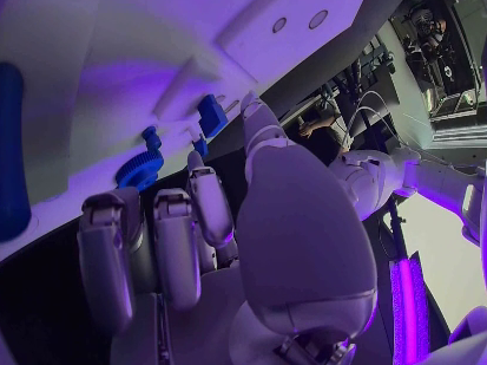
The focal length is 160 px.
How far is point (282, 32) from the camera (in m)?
0.116
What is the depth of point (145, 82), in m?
0.081
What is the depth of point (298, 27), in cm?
12.0
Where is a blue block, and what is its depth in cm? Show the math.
Location: (214, 119)
Opposite edges: (200, 120), (222, 109)
Apparent size = sqrt((222 - 200)**2 + (120 - 109)**2) = 25 px
Actual size ~ 2.2 cm
Depth = focal length * actual size / apparent size = 160 * 2.2 / 25 = 14.1 cm
